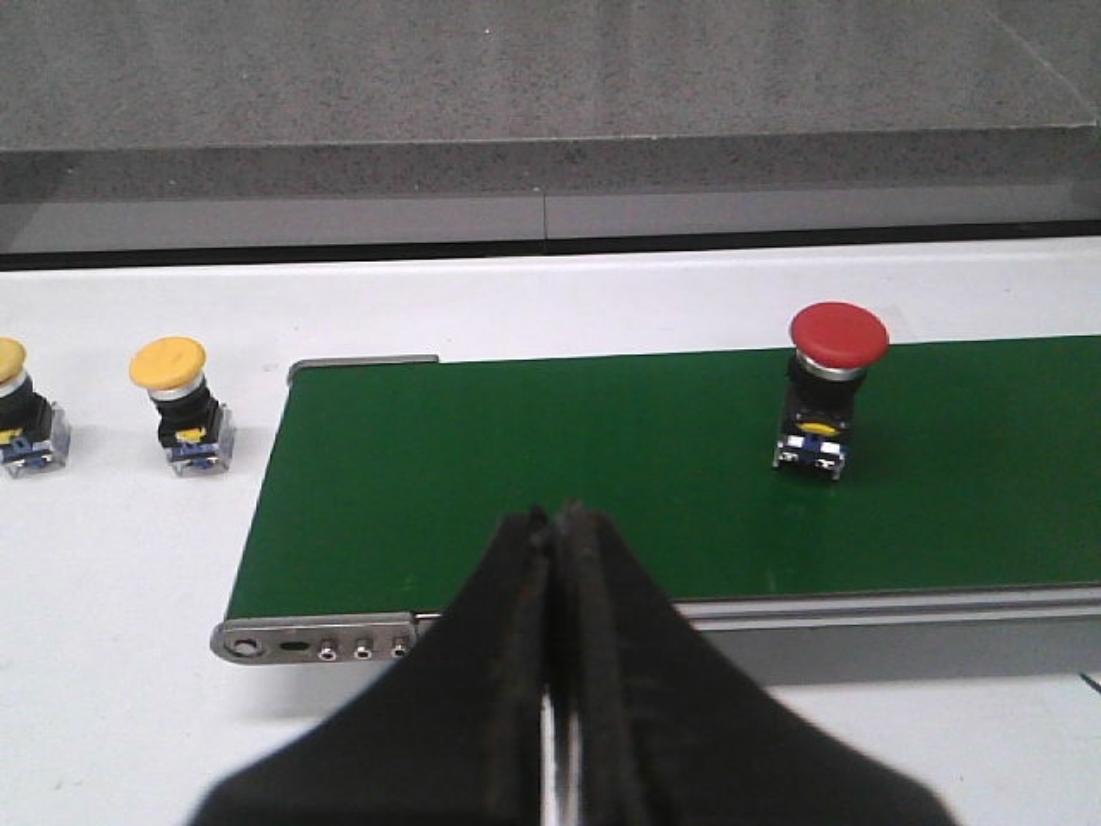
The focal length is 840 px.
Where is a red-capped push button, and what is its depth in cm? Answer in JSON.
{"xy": [835, 334], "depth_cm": 36.1}
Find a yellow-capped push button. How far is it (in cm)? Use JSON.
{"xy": [169, 362], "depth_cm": 44.4}
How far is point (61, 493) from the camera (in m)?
0.475
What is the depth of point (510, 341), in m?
0.563
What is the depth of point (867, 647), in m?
0.398
